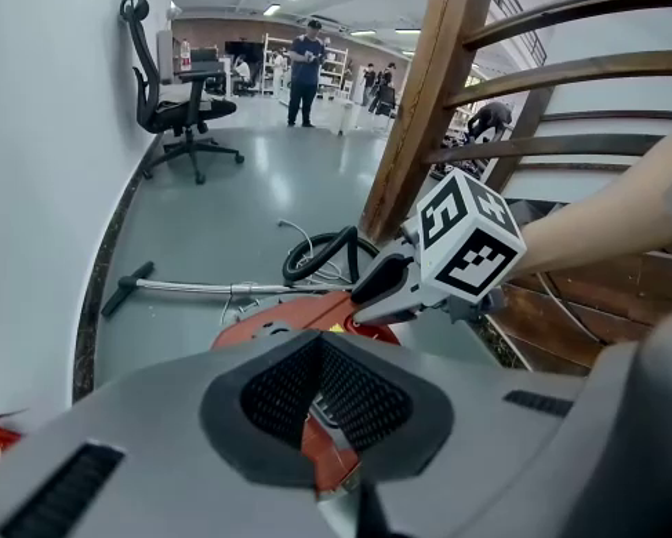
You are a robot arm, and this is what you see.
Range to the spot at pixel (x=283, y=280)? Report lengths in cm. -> It's 78.2 cm away.
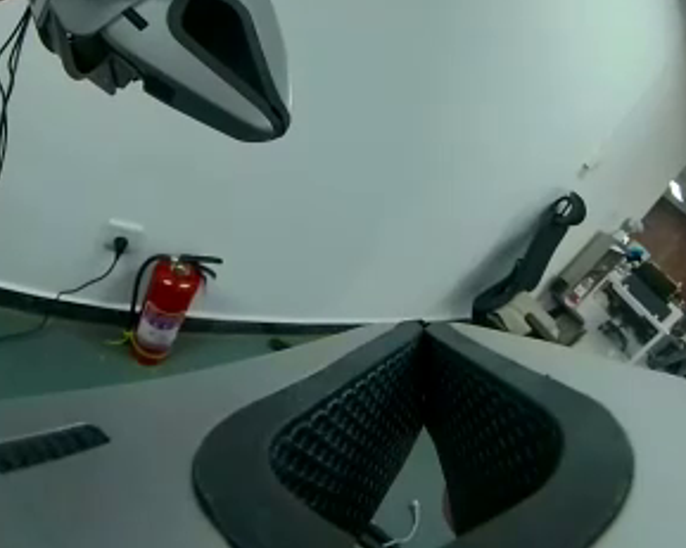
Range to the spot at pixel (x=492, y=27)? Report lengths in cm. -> It's 73.7 cm away.
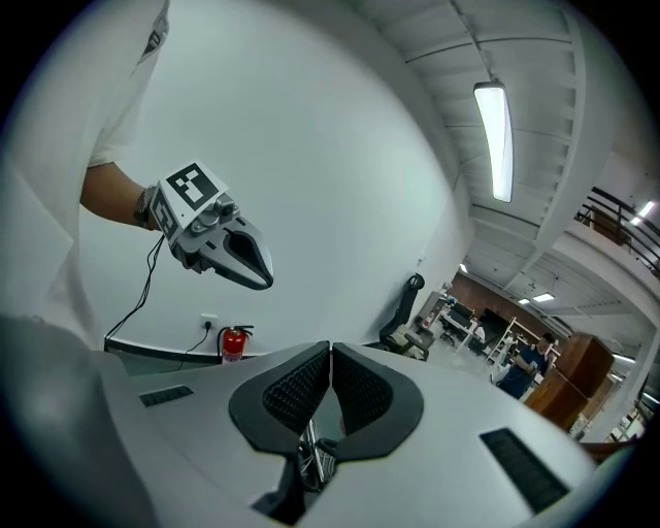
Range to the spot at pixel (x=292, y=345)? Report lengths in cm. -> It's 113.9 cm away.
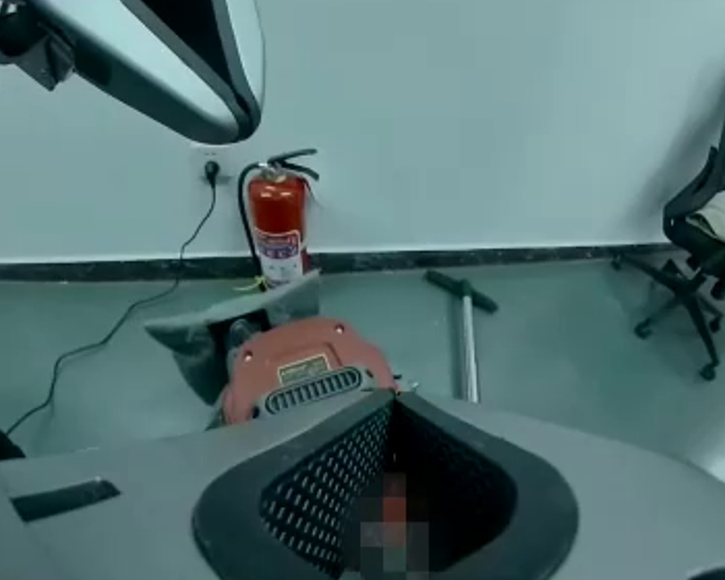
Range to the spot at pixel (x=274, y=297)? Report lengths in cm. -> It's 46.1 cm away.
